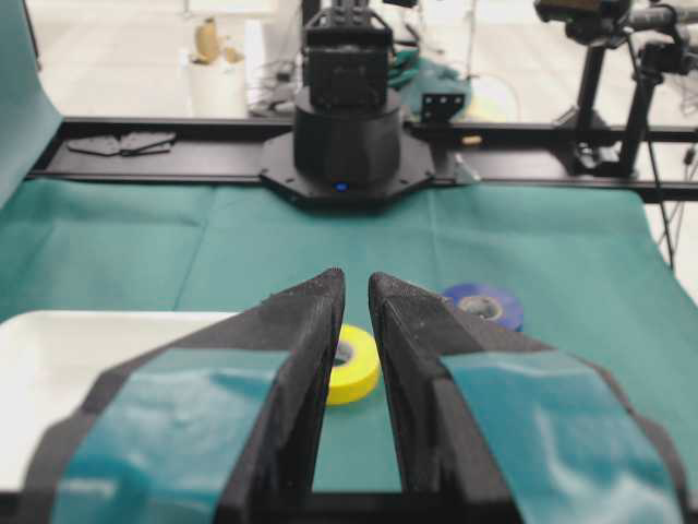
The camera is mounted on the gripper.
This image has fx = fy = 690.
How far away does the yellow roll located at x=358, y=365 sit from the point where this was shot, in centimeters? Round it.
53 centimeters.

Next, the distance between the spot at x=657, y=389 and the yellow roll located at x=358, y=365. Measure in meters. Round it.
0.23 meters.

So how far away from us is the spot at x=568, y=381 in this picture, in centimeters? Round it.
8 centimeters.

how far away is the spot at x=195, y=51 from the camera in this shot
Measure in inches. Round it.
115 inches.

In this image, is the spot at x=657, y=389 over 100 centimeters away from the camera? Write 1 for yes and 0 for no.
0

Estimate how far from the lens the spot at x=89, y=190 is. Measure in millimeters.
829 millimeters.

